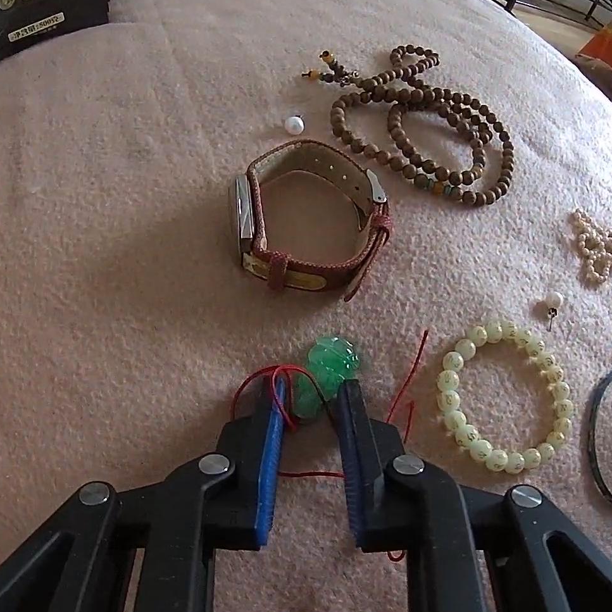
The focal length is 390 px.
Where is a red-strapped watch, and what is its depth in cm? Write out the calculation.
Pixel: (297, 156)
Edge pixels: (236, 178), (373, 260)
Size in the image = sqrt((373 - 236)^2 + (260 - 178)^2) = 160 px
True size: about 5.5 cm
Distance = focal length * true size / size in the image = 390 * 5.5 / 160 = 13.4 cm
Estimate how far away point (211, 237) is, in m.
0.140
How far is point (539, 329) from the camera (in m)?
0.145
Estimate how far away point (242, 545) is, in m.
0.065
